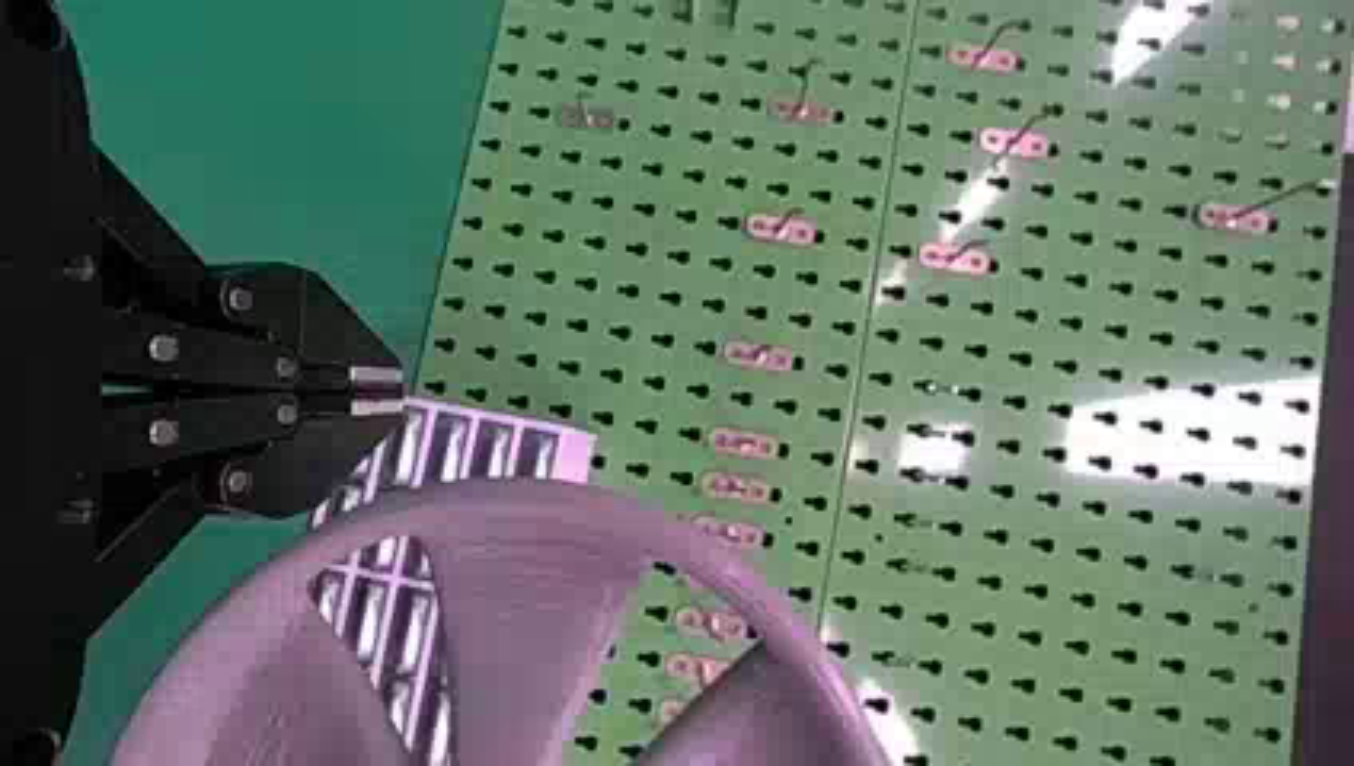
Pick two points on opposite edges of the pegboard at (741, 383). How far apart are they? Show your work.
Actual span ≈ 99.4 cm
Endpoints: (419, 383), (1317, 383)
Span in pixels = 1317 − 419 = 898 px
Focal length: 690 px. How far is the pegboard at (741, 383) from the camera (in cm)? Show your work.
Distance from the camera = focal length × actual span / span in pixels = 690 × 99.4 / 898 = 76.4 cm
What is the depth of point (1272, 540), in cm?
72.8
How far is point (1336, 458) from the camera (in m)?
0.78
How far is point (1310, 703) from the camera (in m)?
0.76
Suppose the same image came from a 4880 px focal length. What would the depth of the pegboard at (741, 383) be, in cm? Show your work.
Distance from the camera = focal length × actual span / span in pixels = 4880 × 99.4 / 898 = 540.2 cm
